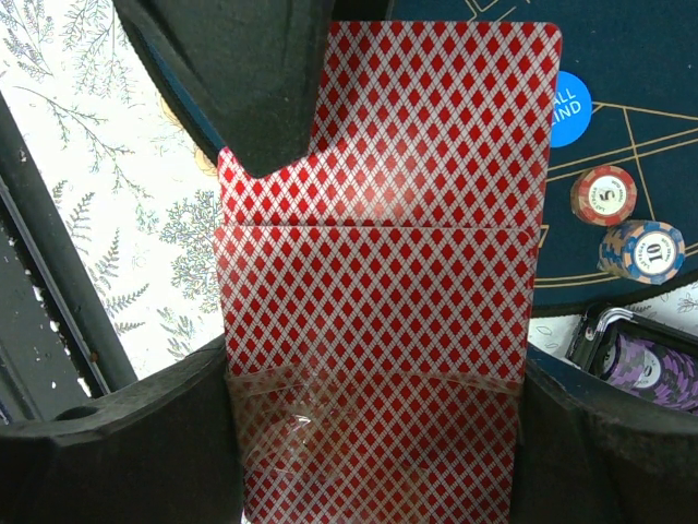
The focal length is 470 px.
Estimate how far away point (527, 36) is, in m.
0.084
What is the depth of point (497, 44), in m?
0.085
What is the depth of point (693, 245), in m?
0.335
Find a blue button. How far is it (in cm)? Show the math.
Pixel: (566, 107)
Opposite edges: (570, 143), (576, 76)
Size in pixels = √((576 − 570)² + (143 − 76)²) = 67 px
Real size ≈ 4.5 cm
Depth = focal length × real size / size in pixels = 470 × 4.5 / 67 = 31.6 cm
